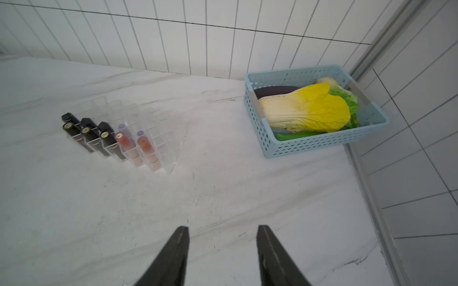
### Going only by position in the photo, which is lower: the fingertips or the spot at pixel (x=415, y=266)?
the spot at pixel (x=415, y=266)

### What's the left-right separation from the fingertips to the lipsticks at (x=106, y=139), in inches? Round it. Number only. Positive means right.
-9

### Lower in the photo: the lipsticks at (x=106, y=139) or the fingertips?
the fingertips

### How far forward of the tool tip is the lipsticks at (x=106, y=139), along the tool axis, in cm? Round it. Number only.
22

